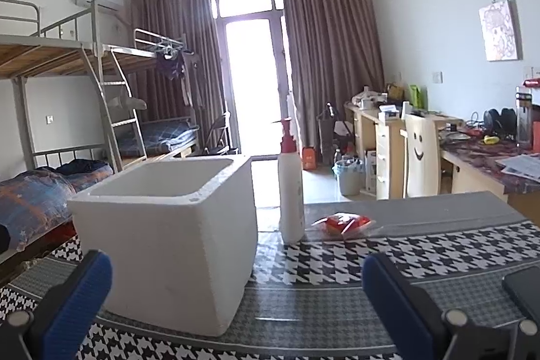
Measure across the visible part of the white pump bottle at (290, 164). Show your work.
Actual size ≈ 20.0 cm
Edge pixels: (289, 119), (292, 243)
Size in pixels = √((292 - 289)² + (243 - 119)²) = 124 px
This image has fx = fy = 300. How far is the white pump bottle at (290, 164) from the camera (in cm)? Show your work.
Distance = focal length · actual size / size in pixels = 300 · 20.0 / 124 = 48.4 cm
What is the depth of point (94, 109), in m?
3.301
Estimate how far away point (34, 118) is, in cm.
237.8
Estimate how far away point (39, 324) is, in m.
0.061
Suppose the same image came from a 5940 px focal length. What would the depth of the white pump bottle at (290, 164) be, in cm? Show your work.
Distance = focal length · actual size / size in pixels = 5940 · 20.0 / 124 = 958.1 cm
